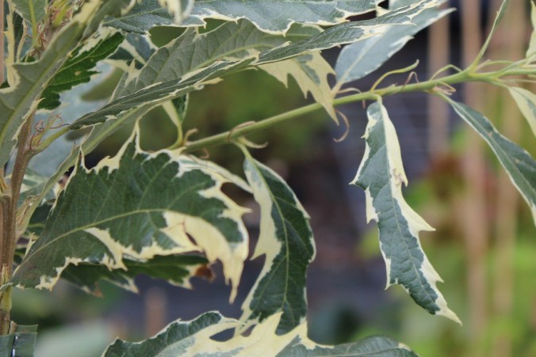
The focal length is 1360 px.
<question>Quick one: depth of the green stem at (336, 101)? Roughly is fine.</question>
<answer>Roughly 48cm from the viewpoint.</answer>
